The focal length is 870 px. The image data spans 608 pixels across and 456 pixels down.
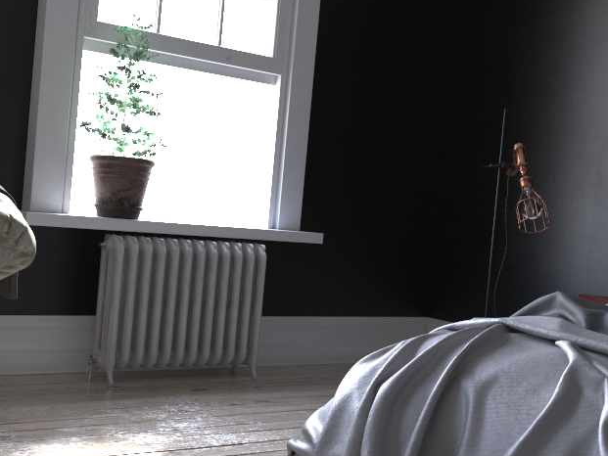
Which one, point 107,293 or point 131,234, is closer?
point 107,293

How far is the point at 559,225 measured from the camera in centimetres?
582

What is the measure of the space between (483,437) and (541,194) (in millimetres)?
3579

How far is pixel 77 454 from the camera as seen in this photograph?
3.37 meters

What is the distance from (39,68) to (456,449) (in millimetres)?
3083

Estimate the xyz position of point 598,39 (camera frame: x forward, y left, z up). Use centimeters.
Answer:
(568, -186, 120)

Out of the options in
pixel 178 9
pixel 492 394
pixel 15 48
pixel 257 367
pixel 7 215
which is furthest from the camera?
pixel 257 367

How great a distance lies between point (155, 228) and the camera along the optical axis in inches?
192

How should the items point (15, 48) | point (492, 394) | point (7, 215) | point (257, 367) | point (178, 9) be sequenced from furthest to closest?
point (257, 367)
point (178, 9)
point (15, 48)
point (7, 215)
point (492, 394)

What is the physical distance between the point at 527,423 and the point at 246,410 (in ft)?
6.89

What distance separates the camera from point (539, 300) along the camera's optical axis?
136 inches

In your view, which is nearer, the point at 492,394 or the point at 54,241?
the point at 492,394

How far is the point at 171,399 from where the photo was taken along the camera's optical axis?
4.49 m

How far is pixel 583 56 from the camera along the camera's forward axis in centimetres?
576

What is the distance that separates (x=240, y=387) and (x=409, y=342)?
6.74 feet

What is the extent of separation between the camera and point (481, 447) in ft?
8.58

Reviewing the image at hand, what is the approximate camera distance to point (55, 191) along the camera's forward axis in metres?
4.66

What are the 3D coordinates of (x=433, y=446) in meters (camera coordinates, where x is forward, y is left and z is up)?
(2.74, -0.40, -0.68)

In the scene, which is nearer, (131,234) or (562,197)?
(131,234)

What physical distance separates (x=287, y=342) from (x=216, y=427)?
1.86 meters

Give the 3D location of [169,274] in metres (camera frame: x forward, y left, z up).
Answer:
(4.88, 0.76, -0.26)

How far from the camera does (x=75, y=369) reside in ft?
16.1

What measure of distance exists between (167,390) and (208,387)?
0.95ft
